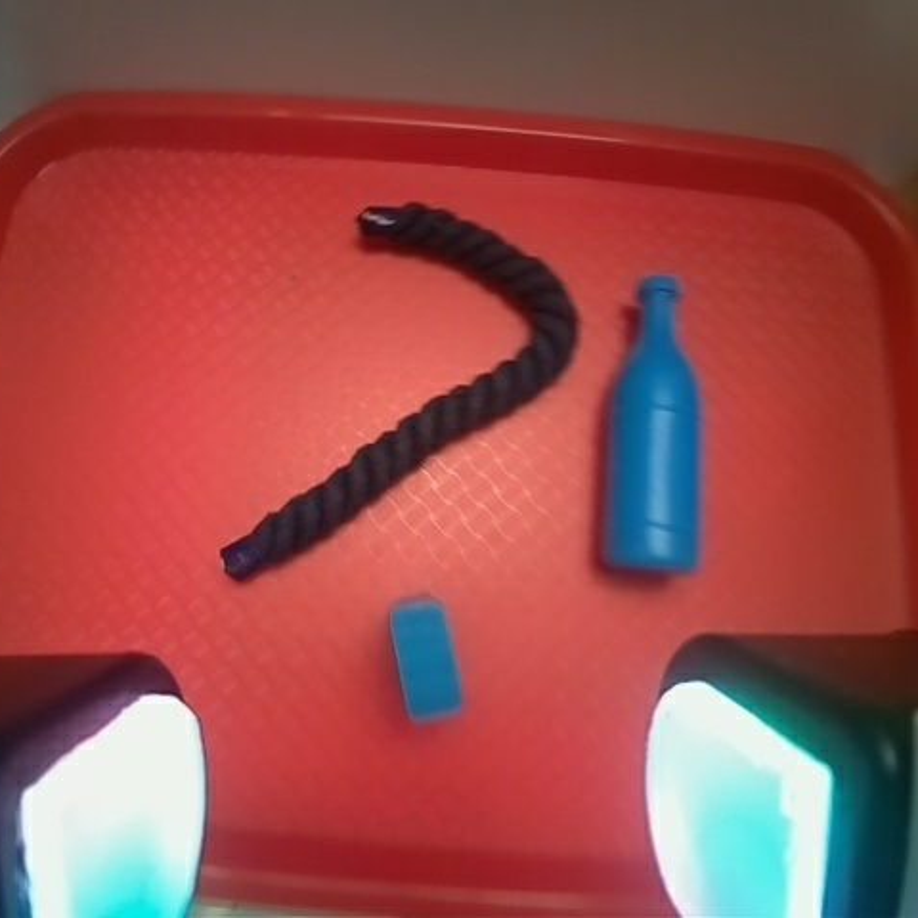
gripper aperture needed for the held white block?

I can't tell, because I don't see any held white block.

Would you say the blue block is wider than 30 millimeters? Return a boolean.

False

